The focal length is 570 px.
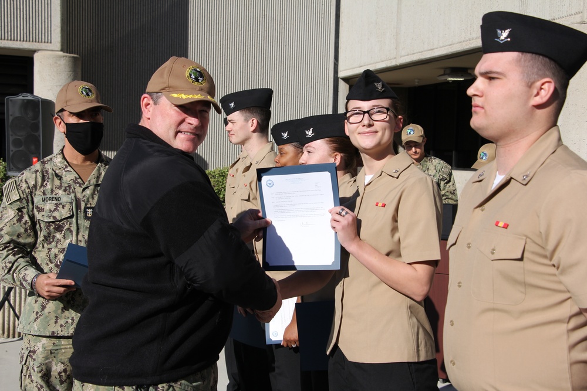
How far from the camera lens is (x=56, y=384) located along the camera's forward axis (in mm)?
3262

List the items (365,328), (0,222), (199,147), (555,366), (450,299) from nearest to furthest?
(555,366)
(450,299)
(365,328)
(0,222)
(199,147)

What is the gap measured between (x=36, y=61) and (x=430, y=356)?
32.4ft

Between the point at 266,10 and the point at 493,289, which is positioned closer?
the point at 493,289

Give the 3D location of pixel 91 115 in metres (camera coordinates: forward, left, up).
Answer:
(3.72, 1.32, 0.53)

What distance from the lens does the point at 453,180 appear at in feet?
27.0

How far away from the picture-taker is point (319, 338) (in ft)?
9.34

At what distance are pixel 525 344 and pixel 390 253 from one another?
0.87 meters

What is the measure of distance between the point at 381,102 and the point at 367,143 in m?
0.21

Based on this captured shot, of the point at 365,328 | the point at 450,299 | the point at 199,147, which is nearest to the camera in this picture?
the point at 450,299

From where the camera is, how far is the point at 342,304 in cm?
263

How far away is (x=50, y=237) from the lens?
11.2ft

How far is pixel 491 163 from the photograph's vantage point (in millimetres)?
2184

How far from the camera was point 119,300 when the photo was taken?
2115 mm

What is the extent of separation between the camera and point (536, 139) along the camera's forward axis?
1.87 meters

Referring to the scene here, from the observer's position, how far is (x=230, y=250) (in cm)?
204

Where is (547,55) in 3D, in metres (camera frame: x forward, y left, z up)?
(1.80, -0.80, 0.44)

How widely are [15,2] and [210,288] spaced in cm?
1006

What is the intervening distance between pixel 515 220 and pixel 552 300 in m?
0.26

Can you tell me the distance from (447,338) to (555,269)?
0.52 metres

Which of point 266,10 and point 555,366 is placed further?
point 266,10

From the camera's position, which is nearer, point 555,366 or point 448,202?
point 555,366

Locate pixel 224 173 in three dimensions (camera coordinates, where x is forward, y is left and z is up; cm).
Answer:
(1155, 140, 44)
